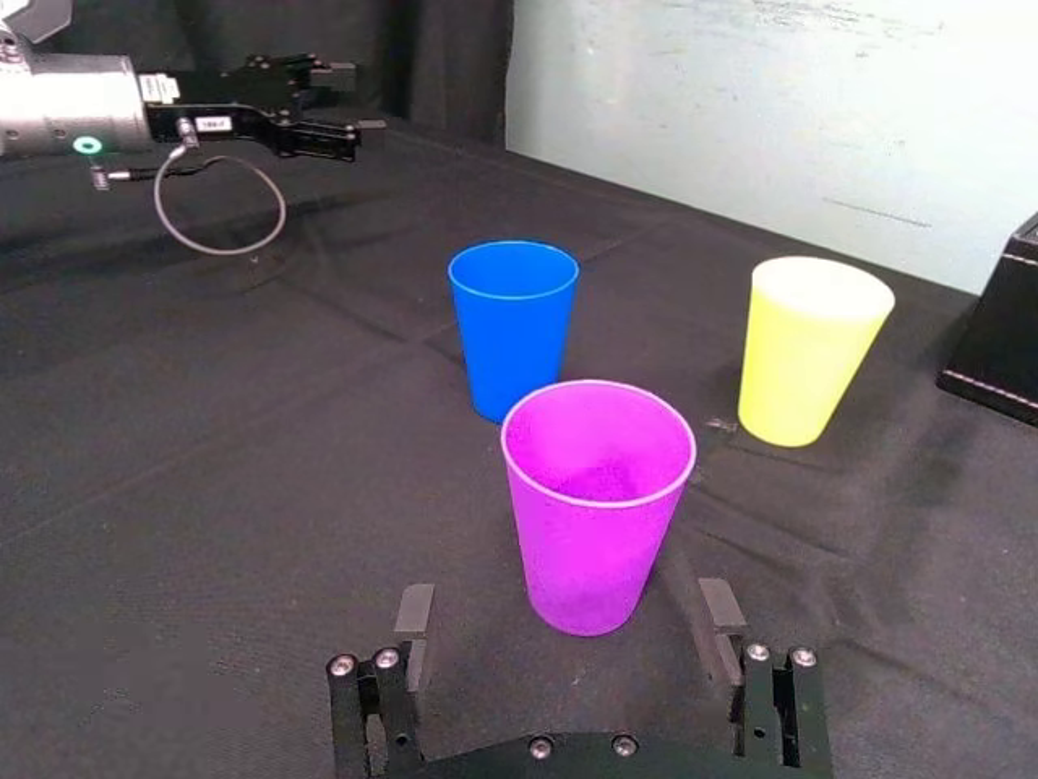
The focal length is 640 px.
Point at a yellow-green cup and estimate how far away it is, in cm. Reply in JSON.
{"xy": [813, 331], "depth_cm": 28.2}
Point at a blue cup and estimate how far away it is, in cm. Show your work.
Location: (527, 268)
Edges: (462, 338), (569, 318)
Size in pixels = sqrt((569 - 462)^2 + (338 - 318)^2) = 109 px
Real size ≈ 5.3 cm
Depth = focal length * real size / size in pixels = 640 * 5.3 / 109 = 31.1 cm
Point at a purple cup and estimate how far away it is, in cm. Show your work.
Location: (600, 455)
Edges: (587, 380), (628, 617)
Size in pixels = sqrt((628 - 587)^2 + (617 - 380)^2) = 241 px
Real size ≈ 8.9 cm
Depth = focal length * real size / size in pixels = 640 * 8.9 / 241 = 23.6 cm
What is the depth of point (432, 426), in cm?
34.2
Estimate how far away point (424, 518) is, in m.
0.289
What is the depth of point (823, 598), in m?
0.258
